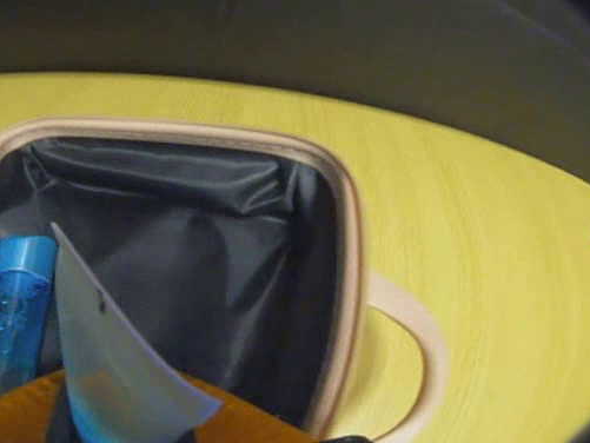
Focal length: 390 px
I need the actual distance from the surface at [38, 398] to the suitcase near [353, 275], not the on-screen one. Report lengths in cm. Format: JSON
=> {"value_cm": 13.5}
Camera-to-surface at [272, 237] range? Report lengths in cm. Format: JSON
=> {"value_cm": 23.0}
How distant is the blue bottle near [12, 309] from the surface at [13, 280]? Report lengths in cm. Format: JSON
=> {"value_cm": 1.8}
